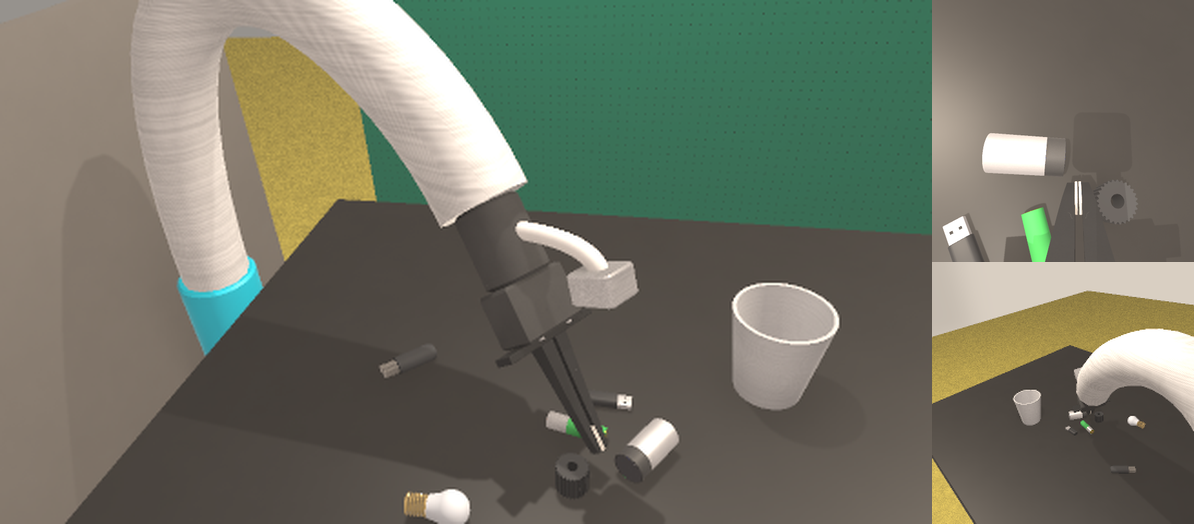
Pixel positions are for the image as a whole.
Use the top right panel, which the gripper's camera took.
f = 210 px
Camera-to-USB stick at x=962, y=242 range?
Answer: 12.3 centimeters
What's the 3D distance the battery at x=1023, y=155 to the USB stick at x=962, y=242?
Answer: 6.0 centimeters
Let me know whether the spot at x=962, y=15 is farther from the camera than 36 centimeters.
Answer: No
